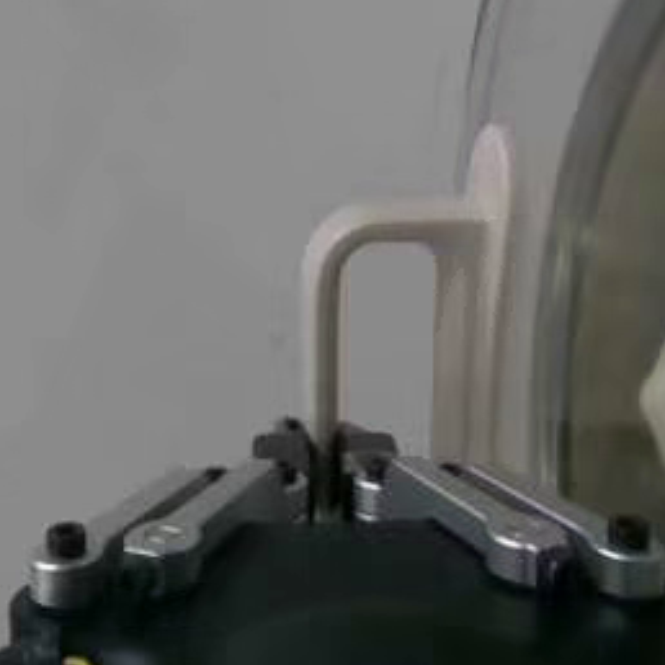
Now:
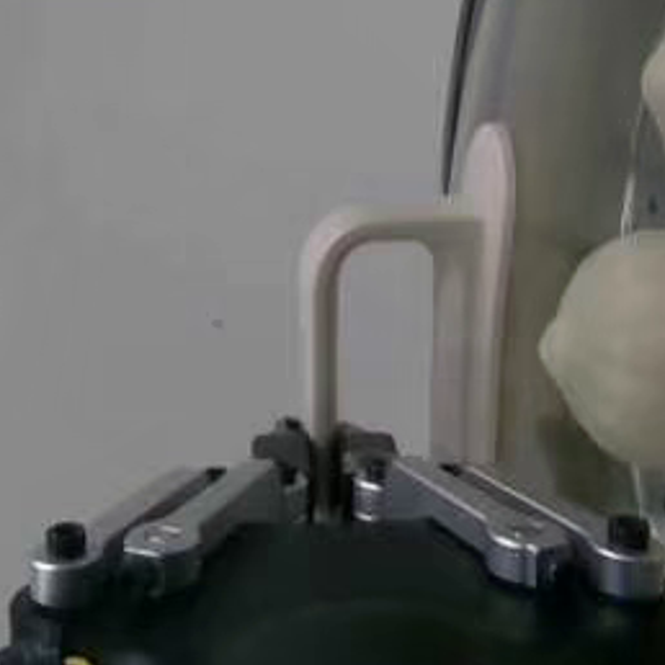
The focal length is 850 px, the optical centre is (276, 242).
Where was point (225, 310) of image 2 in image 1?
[293, 321]
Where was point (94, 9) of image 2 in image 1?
[201, 14]
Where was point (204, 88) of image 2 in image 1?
[299, 103]
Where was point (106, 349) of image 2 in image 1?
[173, 347]
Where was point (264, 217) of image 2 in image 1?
hidden
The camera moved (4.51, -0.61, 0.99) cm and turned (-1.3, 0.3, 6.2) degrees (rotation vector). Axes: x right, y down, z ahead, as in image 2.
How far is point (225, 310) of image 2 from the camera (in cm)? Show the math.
In image 1: (293, 321)
Lens distortion: small
Corrected for the turn = (293, 321) rotated by (1.3, -0.3, -6.2) degrees = (296, 300)
Parallax in x = 296 - 225 = 71 px
Pixels from centre = 296 - 276 = 20 px
Depth = (focal length · move right - pixels from centre · move ahead) / parallax = (850 · 4.51 - 20 · 0.99) / 71 = (3833.5 - 19.8) / 71 = 3813.7 / 71 = 53.7 cm
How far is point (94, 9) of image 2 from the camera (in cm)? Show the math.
In image 1: (201, 14)
Lens distortion: small
Corrected for the turn = (201, 14) rotated by (1.3, -0.3, -6.2) degrees = (171, 3)
Parallax in x = 171 - 94 = 77 px
Pixels from centre = 171 - 276 = -105 px
Depth = (focal length · move right - pixels from centre · move ahead) / parallax = (850 · 4.51 - (-105) · 0.99) / 77 = (3833.5 - (-103.95)) / 77 = 3937.45 / 77 = 51.1 cm
